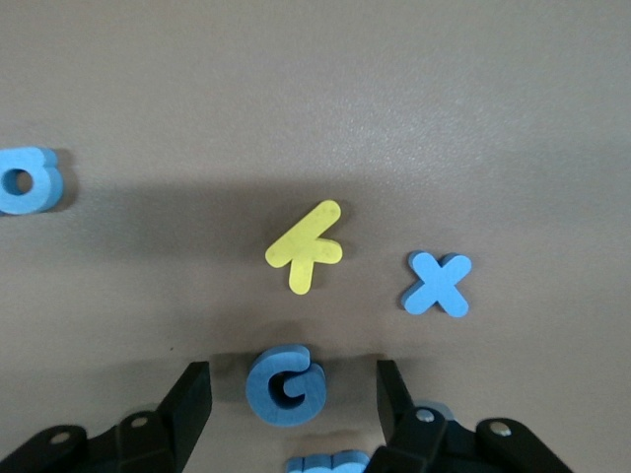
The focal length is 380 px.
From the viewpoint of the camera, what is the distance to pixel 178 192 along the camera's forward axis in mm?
144

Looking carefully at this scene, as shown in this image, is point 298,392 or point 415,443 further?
point 298,392

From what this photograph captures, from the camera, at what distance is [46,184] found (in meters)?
0.14

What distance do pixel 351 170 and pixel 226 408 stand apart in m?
0.11

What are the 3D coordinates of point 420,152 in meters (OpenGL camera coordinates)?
(0.038, 0.032, -0.142)

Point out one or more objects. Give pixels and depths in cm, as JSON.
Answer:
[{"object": "yellow letter", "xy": [307, 247], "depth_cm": 14.0}, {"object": "blue round letter", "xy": [25, 179], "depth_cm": 14.3}]

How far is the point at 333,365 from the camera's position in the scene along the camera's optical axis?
0.506 ft

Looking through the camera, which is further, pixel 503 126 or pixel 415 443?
pixel 503 126

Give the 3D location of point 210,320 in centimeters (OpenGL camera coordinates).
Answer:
(-4.3, -3.3, -15.1)

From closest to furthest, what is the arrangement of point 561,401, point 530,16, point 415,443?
point 415,443, point 530,16, point 561,401

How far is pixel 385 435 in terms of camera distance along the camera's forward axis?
132 mm

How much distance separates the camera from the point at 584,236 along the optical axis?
0.15 m

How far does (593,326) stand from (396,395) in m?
0.09

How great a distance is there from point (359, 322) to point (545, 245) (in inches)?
3.10

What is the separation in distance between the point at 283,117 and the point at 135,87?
0.06 meters

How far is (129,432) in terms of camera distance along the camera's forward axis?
0.11 metres

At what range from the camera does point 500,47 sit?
0.14 m

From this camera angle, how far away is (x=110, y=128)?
141 mm
